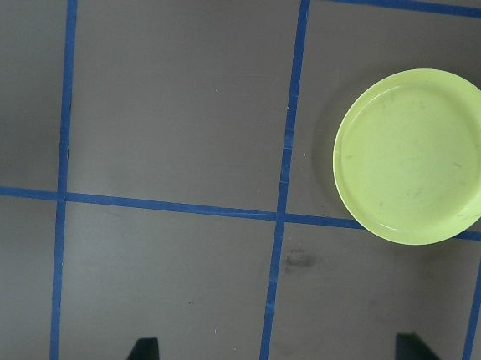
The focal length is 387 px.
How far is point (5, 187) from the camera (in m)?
0.426
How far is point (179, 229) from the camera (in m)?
0.433
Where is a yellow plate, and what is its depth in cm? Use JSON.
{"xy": [418, 155], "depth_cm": 42.2}
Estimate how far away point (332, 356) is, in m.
0.453
